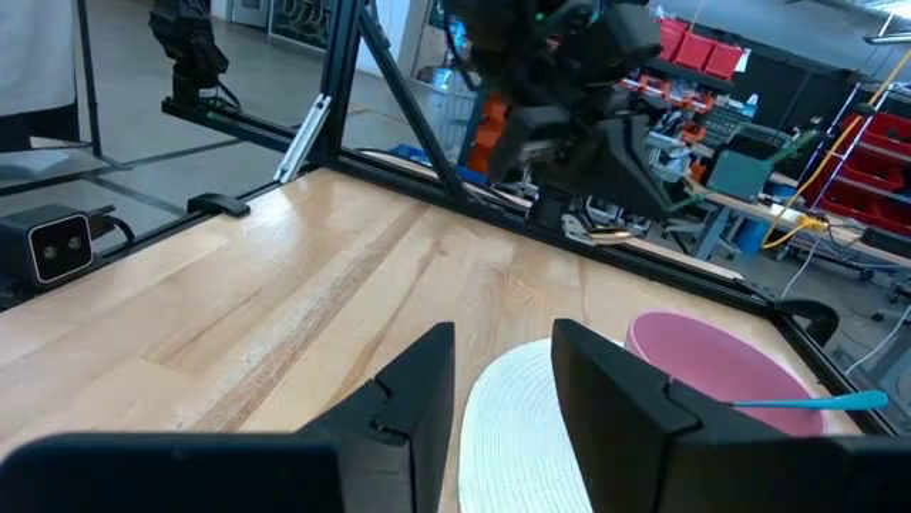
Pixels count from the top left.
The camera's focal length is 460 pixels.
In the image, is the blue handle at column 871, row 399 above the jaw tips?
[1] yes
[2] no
2
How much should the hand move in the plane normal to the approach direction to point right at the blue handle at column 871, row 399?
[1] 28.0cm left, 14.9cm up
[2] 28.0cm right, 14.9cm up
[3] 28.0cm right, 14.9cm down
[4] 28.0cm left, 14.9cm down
3
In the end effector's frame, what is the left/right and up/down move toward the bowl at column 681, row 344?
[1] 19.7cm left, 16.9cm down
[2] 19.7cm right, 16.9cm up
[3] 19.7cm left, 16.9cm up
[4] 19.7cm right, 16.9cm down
4
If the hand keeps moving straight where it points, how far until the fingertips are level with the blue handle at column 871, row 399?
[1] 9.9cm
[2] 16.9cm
2
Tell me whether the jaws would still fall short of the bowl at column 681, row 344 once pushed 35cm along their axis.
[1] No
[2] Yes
1
